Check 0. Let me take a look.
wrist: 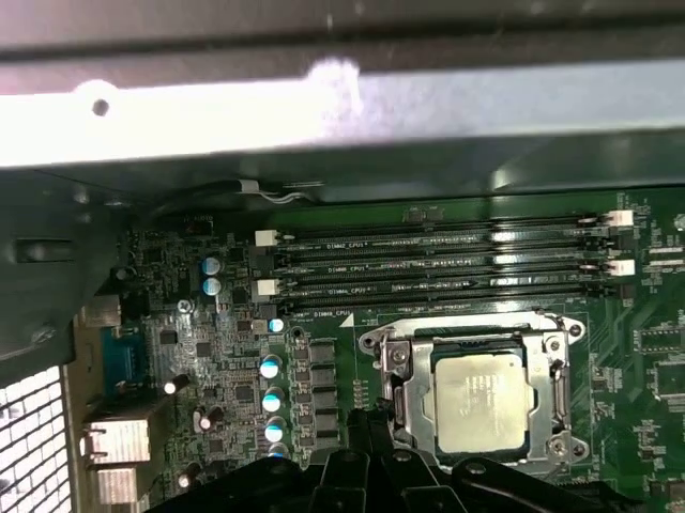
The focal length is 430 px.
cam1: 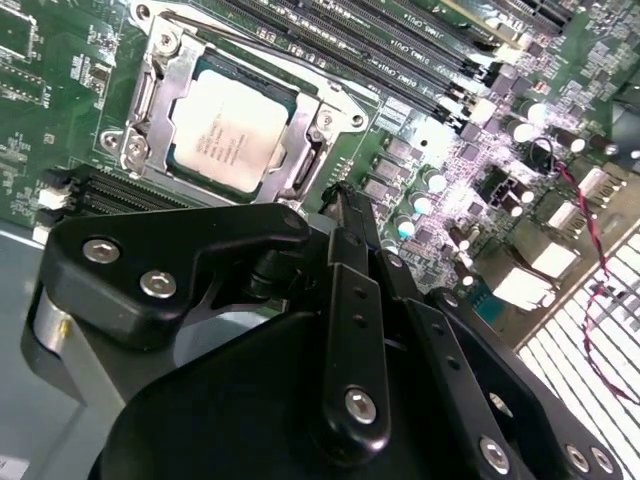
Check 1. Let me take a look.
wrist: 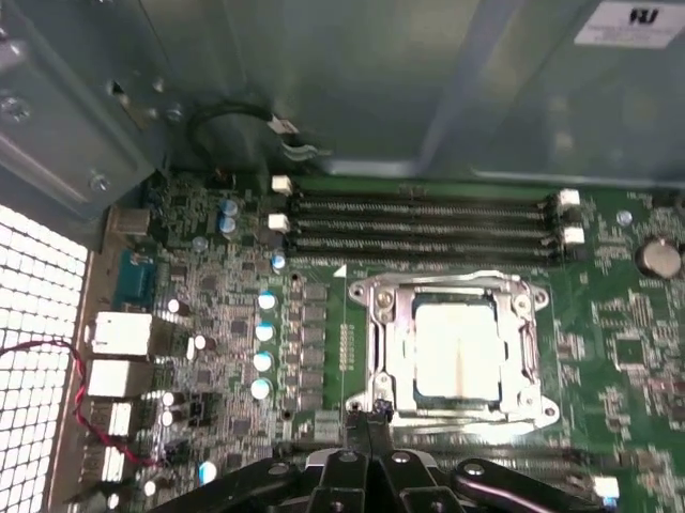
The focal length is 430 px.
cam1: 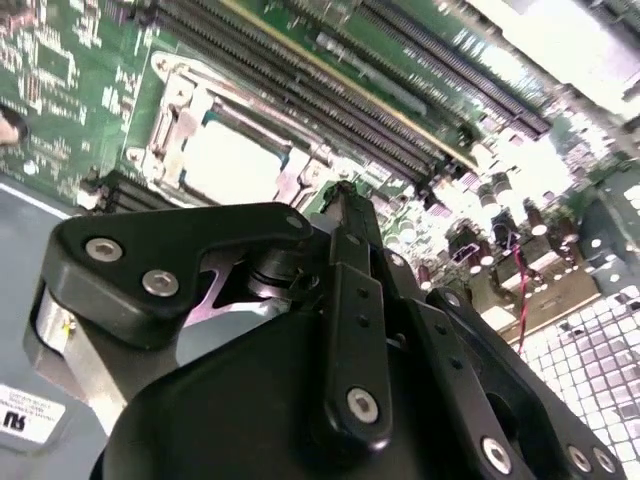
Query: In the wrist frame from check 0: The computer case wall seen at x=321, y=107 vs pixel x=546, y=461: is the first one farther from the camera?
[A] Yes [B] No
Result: [B]
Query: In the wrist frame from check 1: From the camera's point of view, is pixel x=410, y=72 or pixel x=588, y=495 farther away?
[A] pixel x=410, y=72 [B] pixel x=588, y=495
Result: [B]
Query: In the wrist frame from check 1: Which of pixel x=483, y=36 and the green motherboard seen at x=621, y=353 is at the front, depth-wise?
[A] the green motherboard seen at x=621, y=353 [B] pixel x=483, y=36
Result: [B]
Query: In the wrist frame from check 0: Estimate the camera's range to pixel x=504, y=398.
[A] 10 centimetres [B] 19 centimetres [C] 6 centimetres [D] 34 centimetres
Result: [B]
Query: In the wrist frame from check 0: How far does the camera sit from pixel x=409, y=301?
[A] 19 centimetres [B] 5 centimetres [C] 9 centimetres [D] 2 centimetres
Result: [A]
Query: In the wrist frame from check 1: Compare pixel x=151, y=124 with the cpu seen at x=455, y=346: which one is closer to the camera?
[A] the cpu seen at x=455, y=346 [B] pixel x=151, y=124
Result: [B]
